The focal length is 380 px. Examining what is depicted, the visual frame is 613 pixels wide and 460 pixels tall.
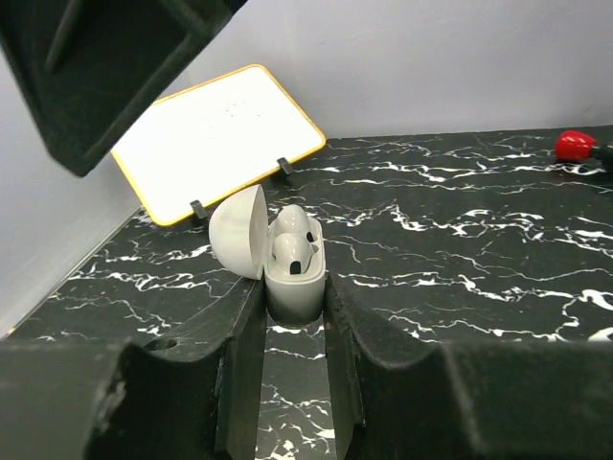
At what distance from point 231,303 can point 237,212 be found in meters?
0.033

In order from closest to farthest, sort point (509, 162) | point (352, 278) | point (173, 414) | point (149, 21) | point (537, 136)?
point (173, 414) < point (149, 21) < point (352, 278) < point (509, 162) < point (537, 136)

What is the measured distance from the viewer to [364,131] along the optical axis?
2.292ft

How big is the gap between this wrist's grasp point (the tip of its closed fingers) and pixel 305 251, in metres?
0.027

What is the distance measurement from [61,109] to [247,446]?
10.5 cm

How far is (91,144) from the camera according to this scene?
0.111m

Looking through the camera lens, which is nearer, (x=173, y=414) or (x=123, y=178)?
(x=173, y=414)

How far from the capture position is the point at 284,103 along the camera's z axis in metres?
0.637

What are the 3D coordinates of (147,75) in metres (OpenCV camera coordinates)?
(-0.038, -0.039, 0.093)

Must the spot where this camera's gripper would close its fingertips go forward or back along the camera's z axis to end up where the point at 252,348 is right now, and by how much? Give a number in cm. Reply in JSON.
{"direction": "back", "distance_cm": 4.7}

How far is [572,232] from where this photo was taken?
383mm

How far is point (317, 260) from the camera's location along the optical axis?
0.128 m

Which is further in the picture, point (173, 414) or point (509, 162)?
point (509, 162)

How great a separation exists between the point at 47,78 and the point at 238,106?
54.7 cm

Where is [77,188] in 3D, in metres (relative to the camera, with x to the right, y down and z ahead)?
(-0.340, -0.068, 0.569)

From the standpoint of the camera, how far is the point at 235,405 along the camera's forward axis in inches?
3.04

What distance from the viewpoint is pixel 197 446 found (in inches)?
2.40

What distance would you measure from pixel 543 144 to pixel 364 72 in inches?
11.75

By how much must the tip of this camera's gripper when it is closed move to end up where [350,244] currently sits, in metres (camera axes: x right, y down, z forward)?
(0.061, -0.005, 0.293)

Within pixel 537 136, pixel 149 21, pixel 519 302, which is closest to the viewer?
pixel 149 21

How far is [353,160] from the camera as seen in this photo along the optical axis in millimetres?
601

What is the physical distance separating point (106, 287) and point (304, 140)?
14.17 inches

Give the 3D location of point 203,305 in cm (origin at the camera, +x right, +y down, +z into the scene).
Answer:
(-10.9, 8.2, 42.7)

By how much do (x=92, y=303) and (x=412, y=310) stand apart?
37.8cm

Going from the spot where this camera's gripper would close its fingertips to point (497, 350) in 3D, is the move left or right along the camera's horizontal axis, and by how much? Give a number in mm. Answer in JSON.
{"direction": "right", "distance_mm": 19}

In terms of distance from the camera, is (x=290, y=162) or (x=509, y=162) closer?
(x=509, y=162)

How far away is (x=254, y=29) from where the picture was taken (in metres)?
0.657
